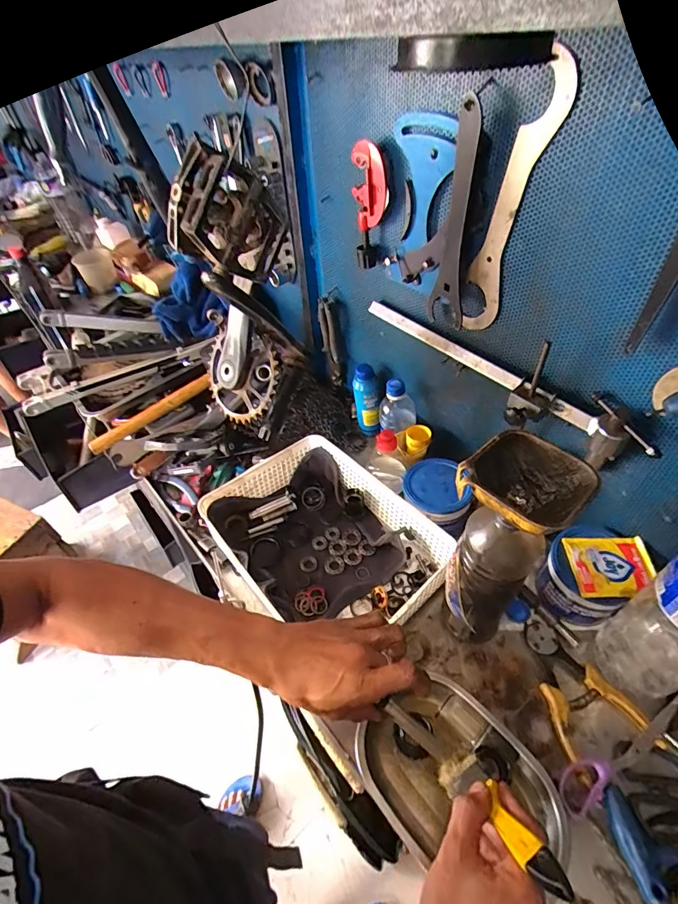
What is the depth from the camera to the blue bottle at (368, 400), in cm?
79.2
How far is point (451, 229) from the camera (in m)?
0.498
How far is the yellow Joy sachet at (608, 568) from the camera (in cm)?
52.7
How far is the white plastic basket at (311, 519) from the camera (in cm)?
63.7
